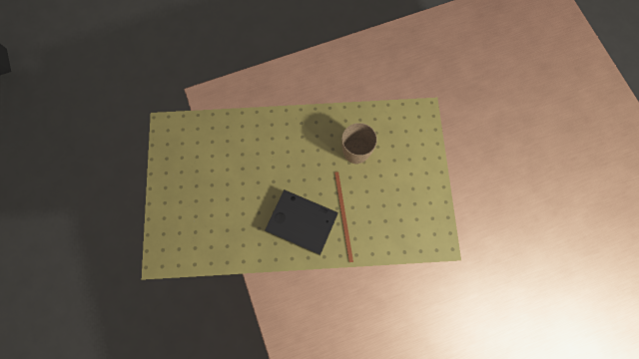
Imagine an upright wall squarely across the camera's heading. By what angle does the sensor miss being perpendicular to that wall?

15 degrees

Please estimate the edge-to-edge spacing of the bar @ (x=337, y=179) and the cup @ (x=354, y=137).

1.3in

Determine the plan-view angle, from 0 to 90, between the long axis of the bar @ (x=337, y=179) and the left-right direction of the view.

82 degrees

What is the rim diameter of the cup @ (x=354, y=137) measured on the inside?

2.8in

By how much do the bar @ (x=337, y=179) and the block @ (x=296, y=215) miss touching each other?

0.3in

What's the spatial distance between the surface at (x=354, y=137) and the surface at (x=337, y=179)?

4.0in

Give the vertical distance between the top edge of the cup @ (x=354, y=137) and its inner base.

3.0in

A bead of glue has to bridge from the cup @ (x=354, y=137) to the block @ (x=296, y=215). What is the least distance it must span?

4.6in

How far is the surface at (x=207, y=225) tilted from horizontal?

0 degrees

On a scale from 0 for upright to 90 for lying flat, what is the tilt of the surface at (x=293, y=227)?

90 degrees

